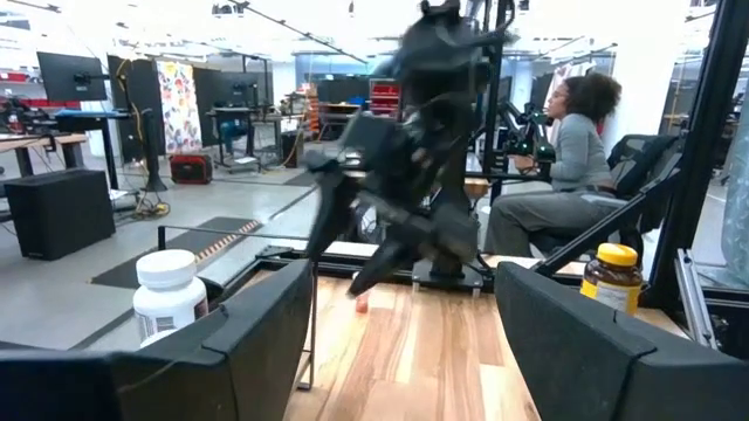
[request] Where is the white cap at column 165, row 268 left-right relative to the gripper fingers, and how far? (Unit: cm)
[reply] left by 21.0
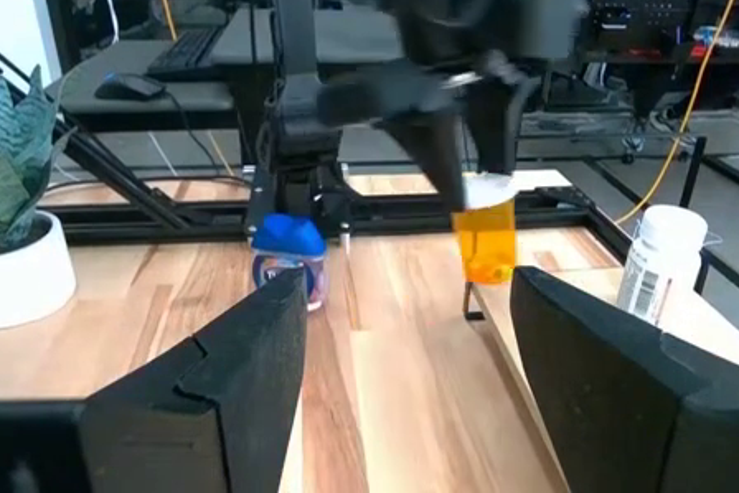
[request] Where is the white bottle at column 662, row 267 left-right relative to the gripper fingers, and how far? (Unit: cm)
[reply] right by 21.2
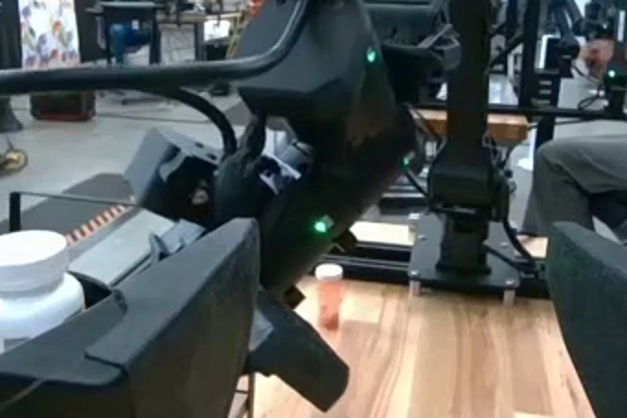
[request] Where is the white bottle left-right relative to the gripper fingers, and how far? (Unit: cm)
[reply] left by 20.9
